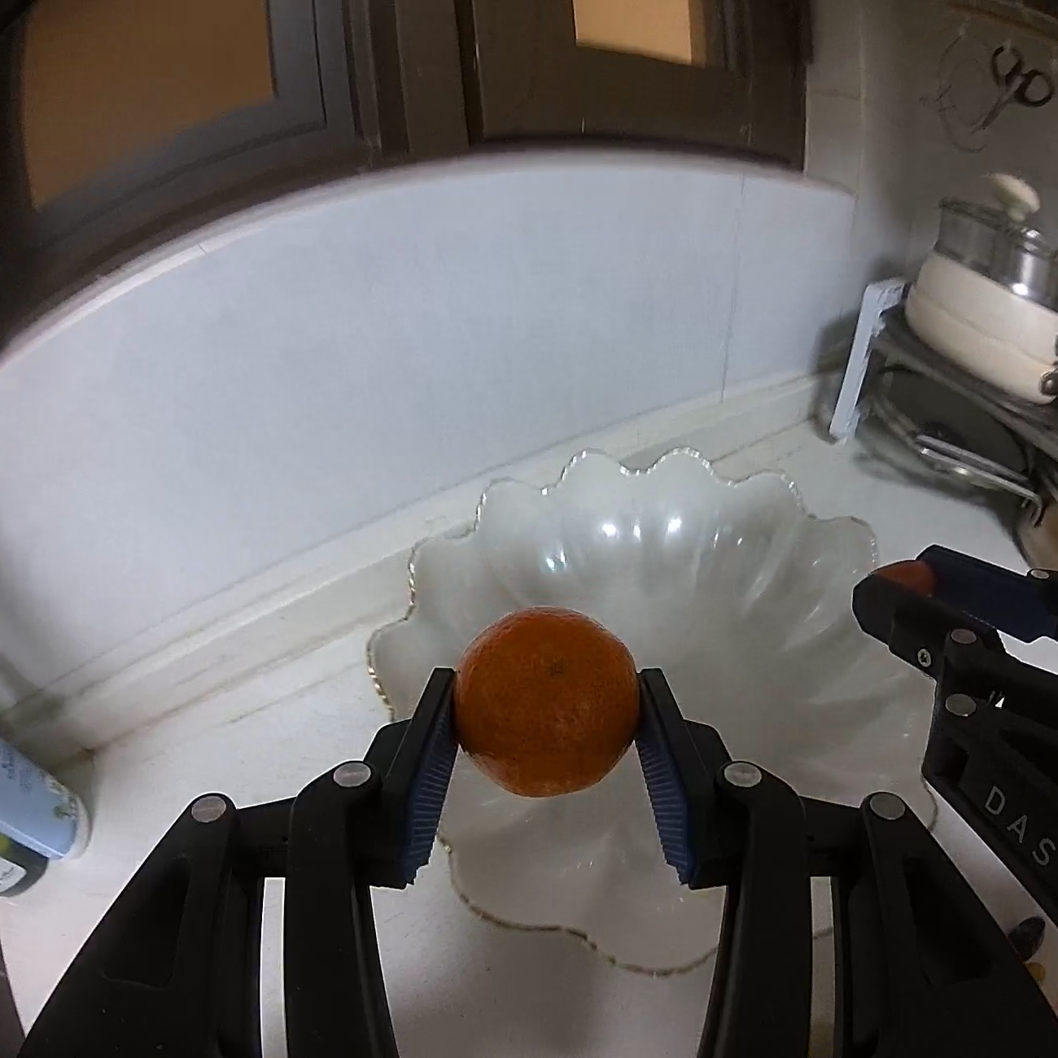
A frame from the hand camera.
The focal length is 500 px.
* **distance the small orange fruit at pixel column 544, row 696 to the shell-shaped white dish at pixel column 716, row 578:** 23.5 cm
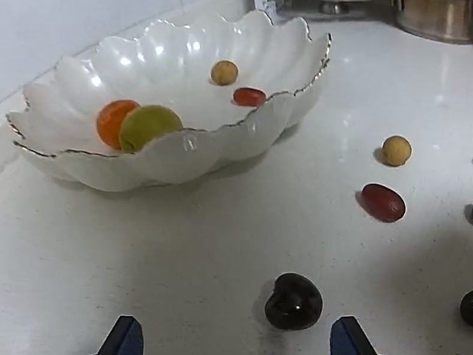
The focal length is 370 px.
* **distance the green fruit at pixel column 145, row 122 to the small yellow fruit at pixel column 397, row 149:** 18.3 cm
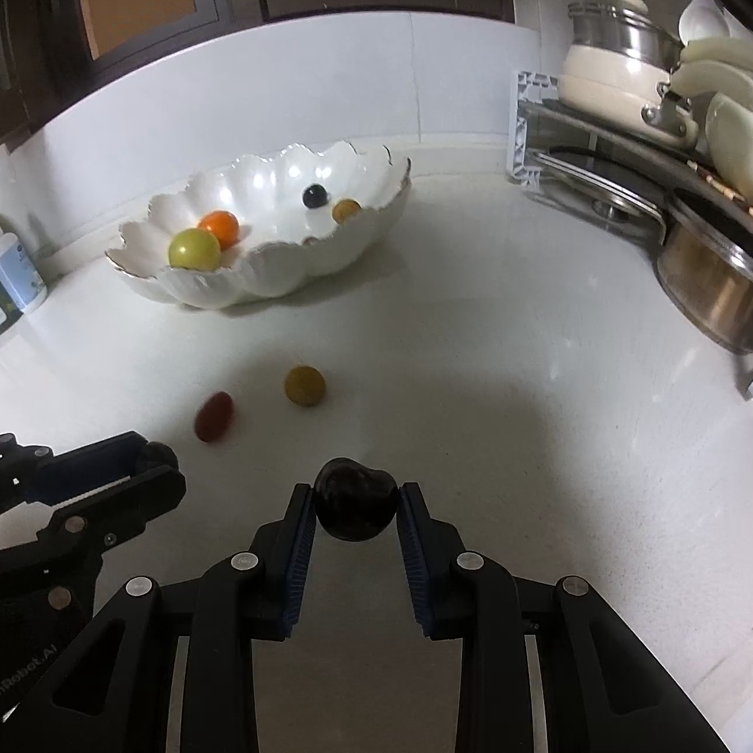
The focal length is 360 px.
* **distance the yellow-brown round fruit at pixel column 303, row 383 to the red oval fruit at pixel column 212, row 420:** 5.6 cm
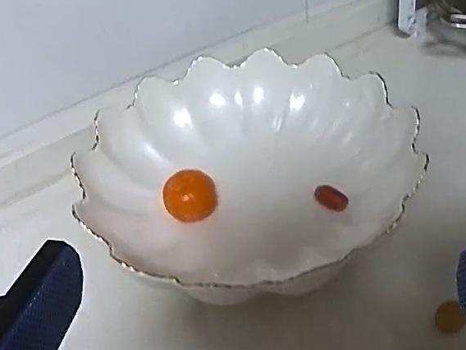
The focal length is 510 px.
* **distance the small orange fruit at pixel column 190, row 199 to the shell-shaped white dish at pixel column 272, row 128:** 13.2 cm
